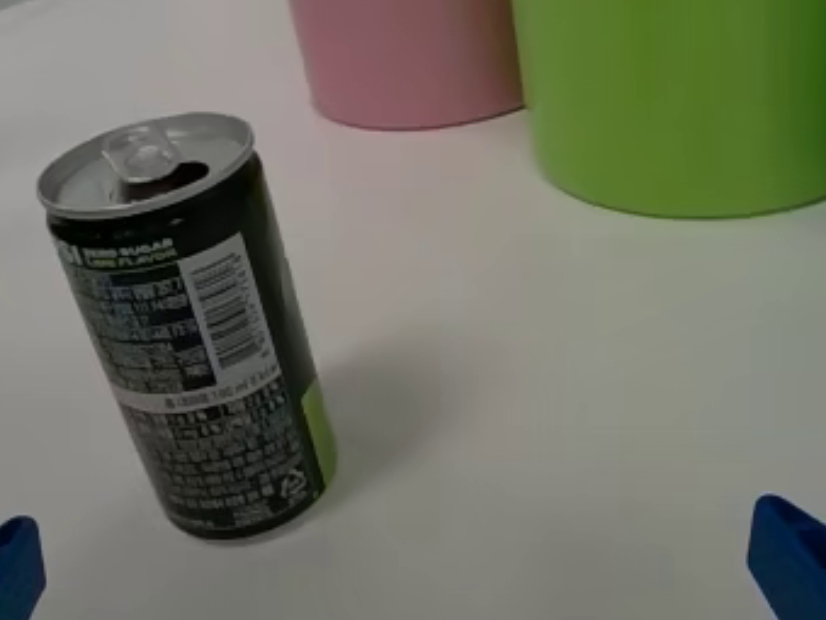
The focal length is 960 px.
The real-world width of the can is close to 2.0 in.
A ruler laid along the can would read about 4.4 in.
